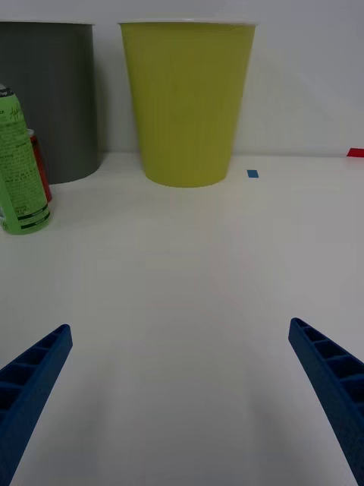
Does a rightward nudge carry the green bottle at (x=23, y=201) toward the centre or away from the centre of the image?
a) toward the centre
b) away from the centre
a) toward the centre
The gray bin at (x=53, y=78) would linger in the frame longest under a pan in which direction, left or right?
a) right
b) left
b) left
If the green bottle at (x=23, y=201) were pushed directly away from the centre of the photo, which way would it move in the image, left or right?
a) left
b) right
a) left
